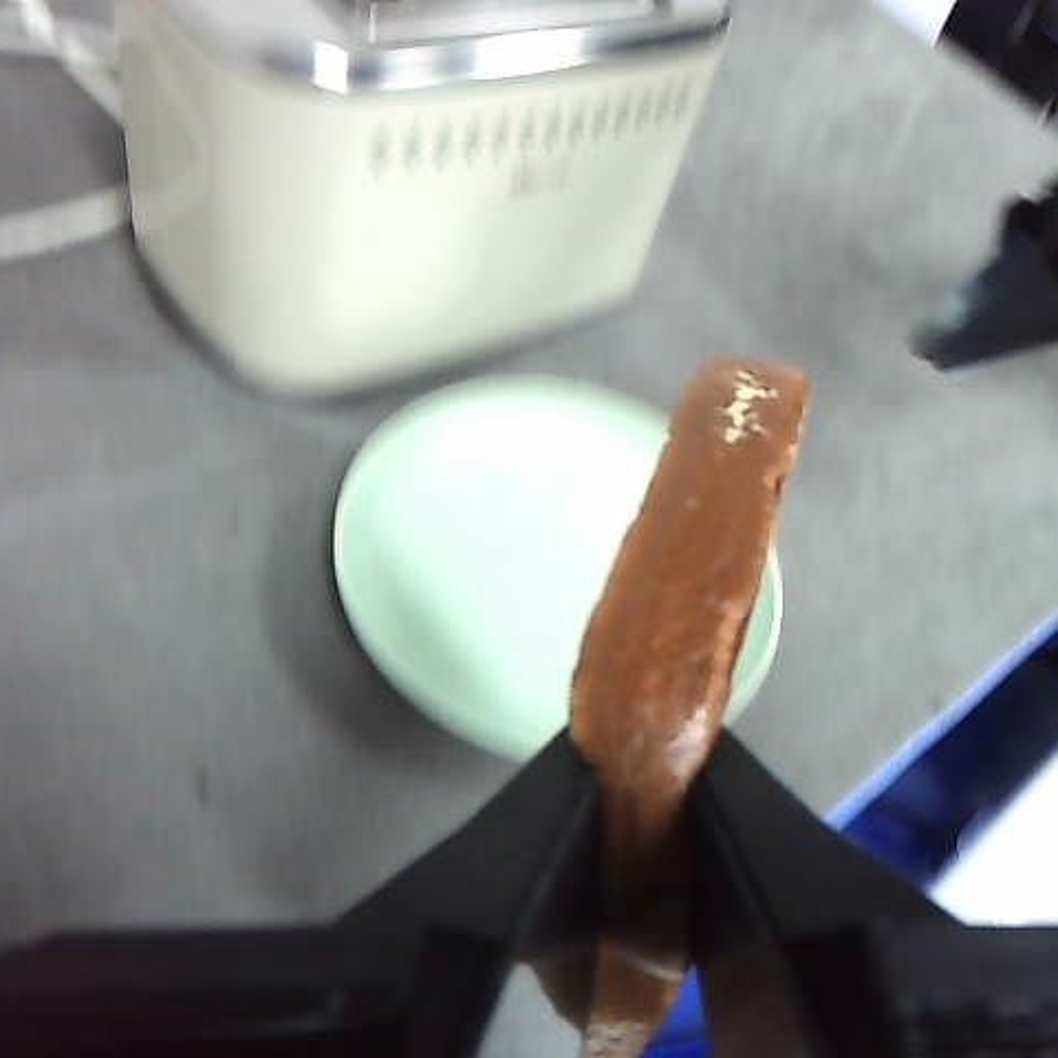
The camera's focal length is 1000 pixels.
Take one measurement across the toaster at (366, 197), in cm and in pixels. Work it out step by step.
Real size ~ 24.8 cm
Edges: (133, 197), (666, 197)
Size in pixels = 666 - 133 = 533 px
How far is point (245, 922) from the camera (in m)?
0.34
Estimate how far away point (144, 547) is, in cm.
40.7
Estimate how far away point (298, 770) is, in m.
0.37
